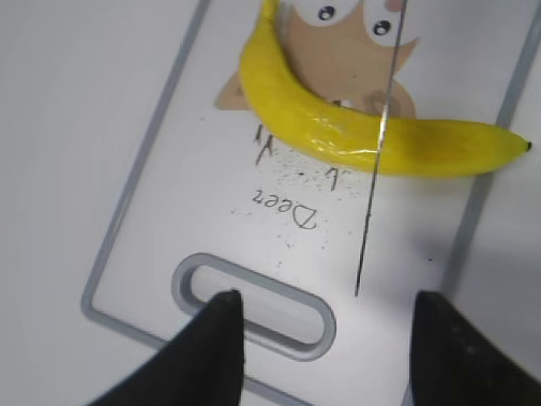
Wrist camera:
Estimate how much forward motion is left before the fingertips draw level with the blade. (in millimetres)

around 184 millimeters

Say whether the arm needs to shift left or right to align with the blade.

right

